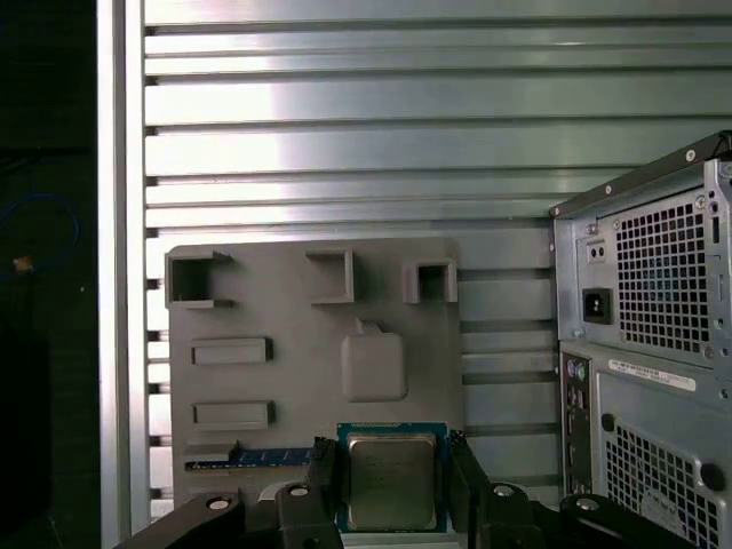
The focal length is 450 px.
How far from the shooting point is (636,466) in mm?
245

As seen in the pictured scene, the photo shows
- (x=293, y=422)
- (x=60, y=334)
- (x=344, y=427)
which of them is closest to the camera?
(x=344, y=427)

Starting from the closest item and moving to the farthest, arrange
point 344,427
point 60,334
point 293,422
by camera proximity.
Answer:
1. point 344,427
2. point 293,422
3. point 60,334

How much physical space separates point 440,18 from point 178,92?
215 mm

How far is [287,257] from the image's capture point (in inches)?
13.43

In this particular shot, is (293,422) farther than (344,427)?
Yes

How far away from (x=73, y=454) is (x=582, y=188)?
1.36 metres

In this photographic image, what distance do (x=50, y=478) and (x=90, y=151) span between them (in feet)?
2.84

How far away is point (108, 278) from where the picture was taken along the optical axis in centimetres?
34.6

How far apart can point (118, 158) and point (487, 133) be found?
290 millimetres

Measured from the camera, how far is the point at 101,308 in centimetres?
34.6

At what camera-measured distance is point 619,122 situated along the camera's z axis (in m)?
0.36

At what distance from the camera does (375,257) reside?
0.34 m

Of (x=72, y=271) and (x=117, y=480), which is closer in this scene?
(x=117, y=480)

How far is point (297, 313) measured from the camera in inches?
13.37

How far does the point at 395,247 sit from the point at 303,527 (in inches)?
10.43

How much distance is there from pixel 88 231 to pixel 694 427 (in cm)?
135.4

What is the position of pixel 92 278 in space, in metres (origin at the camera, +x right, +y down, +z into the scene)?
(-0.732, -0.004, 1.195)

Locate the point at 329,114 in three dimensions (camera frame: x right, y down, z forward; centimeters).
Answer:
(-2.8, -12.9, 35.2)

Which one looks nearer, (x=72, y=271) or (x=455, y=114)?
(x=455, y=114)

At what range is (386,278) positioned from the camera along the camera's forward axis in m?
0.34

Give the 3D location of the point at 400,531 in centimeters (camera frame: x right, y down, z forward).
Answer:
(1.1, 8.4, 15.0)

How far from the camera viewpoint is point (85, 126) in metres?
1.21
